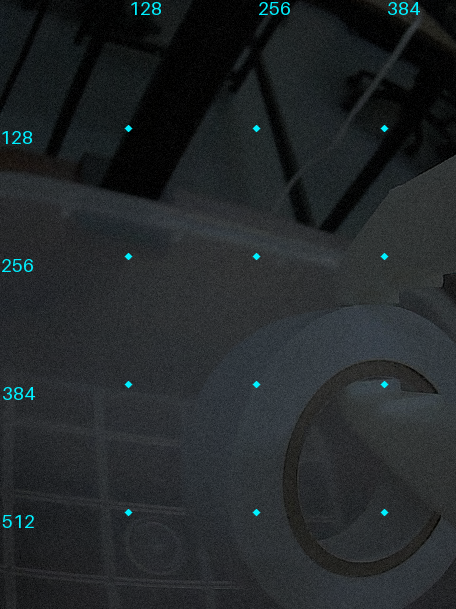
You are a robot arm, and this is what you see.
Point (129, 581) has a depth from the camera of 14 centimeters.
